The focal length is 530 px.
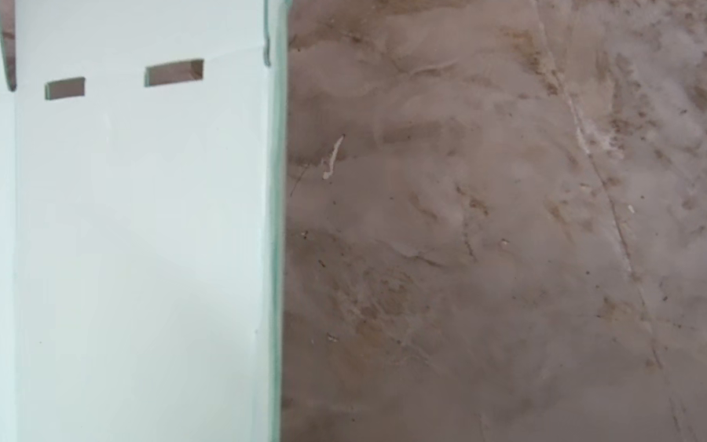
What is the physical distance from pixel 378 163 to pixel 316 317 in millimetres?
63

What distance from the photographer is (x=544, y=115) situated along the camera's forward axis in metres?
0.234

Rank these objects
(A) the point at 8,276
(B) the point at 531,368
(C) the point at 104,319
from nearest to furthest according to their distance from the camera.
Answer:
(C) the point at 104,319
(A) the point at 8,276
(B) the point at 531,368

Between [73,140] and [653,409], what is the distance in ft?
0.734

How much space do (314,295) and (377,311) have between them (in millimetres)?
25

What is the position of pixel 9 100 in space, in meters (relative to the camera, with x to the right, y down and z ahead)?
(-0.125, -0.041, 0.175)

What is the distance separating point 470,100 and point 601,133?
0.054 meters

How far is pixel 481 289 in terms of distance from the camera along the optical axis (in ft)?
0.704

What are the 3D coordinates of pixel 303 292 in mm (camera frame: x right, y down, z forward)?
(-21, 26, 204)

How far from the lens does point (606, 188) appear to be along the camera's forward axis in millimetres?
231

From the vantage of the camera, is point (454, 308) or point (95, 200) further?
point (454, 308)

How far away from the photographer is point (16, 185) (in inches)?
6.77

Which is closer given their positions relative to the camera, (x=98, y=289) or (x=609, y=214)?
(x=98, y=289)

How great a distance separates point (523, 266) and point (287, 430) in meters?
0.108

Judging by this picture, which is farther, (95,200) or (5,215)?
(5,215)

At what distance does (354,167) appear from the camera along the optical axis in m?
0.217

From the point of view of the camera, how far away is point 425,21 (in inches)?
9.28

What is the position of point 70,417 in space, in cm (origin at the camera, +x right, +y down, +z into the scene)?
(-8.8, 5.7, 15.3)

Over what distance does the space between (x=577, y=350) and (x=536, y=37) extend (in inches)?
4.81

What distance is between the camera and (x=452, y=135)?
0.226 metres

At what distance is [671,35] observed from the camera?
25.1 cm

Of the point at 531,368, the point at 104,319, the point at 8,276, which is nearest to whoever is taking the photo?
the point at 104,319

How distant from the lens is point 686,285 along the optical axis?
0.228 metres
